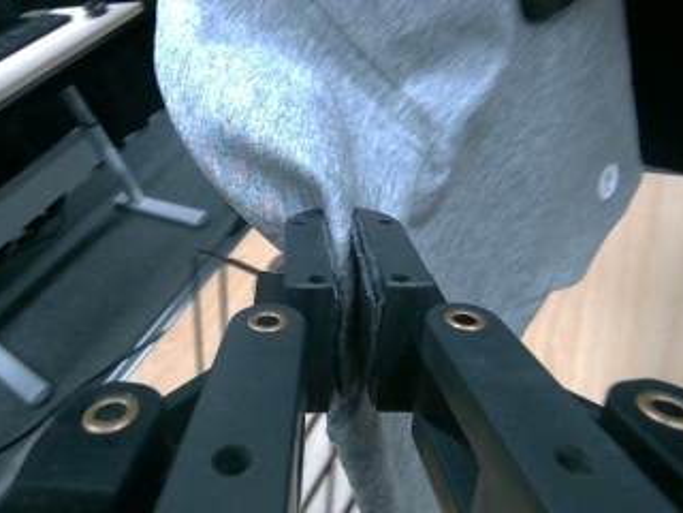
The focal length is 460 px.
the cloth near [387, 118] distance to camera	6.1 inches
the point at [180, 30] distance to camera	4.8 inches
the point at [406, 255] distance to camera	3.7 inches
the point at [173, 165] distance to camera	79.5 inches
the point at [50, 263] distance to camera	67.2 inches
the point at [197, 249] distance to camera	63.0 inches
